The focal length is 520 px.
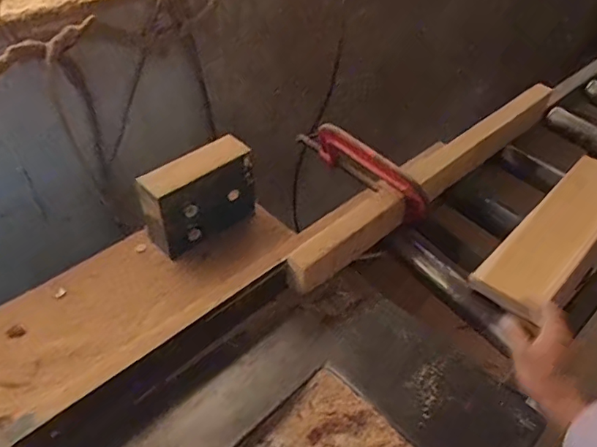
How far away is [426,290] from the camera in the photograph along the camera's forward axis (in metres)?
0.86

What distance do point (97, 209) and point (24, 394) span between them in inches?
17.97

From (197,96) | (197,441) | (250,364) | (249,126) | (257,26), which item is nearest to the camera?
(197,441)

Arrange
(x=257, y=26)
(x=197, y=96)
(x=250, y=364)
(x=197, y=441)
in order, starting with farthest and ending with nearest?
(x=257, y=26) → (x=197, y=96) → (x=250, y=364) → (x=197, y=441)

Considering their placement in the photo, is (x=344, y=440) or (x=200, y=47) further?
(x=200, y=47)

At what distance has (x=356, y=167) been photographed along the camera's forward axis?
3.043ft

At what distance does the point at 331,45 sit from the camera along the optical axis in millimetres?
1286

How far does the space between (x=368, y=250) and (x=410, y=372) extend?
0.822 ft

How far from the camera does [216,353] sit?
0.74 m

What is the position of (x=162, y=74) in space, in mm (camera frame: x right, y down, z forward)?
(-278, -305, 1083)

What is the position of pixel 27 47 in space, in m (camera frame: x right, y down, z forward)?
(-0.426, -0.278, 0.849)

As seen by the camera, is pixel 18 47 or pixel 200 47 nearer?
pixel 18 47

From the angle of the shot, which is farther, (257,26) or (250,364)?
(257,26)

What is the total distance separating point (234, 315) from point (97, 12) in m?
0.61

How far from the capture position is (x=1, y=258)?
3.370 ft

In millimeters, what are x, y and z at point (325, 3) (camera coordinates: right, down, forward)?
(64, -525, 1232)

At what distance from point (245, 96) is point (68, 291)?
81.0 cm

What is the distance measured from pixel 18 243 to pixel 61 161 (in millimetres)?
190

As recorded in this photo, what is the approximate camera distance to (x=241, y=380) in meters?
0.71

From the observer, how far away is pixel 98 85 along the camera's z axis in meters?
0.99

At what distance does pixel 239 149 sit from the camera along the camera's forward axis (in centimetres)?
88.4

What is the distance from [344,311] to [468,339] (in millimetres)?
217

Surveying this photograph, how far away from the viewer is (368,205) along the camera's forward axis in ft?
2.70
